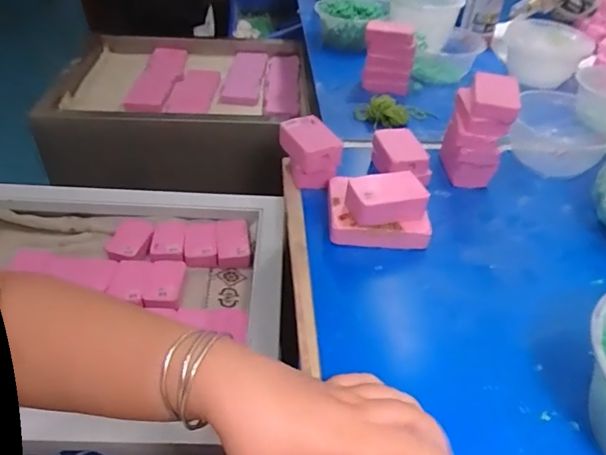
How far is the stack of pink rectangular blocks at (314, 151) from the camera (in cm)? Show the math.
Opposite edges: (310, 115), (310, 189)
True span ≈ 8.4 cm
Apparent span = 189 - 115 = 74 px
Focal length ≈ 490 px
Depth = focal length × true span / apparent span = 490 × 8.4 / 74 = 55.6 cm
